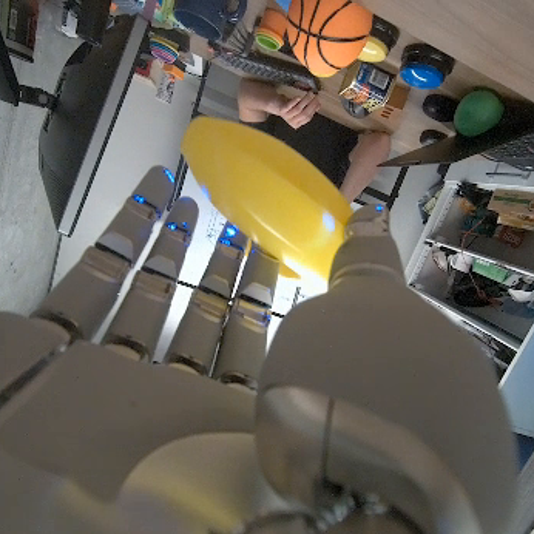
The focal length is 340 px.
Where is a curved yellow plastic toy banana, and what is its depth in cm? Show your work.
Location: (264, 196)
Edges: (235, 225), (304, 157)
Size in pixels = sqrt((304 - 235)^2 + (225 - 157)^2) = 97 px
Actual size: about 3.6 cm
Distance = focal length * actual size / size in pixels = 340 * 3.6 / 97 = 12.6 cm
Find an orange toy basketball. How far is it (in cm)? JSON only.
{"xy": [332, 25], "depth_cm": 43.1}
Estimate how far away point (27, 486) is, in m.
0.049
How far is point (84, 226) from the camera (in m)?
2.131
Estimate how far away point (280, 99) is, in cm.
99.7
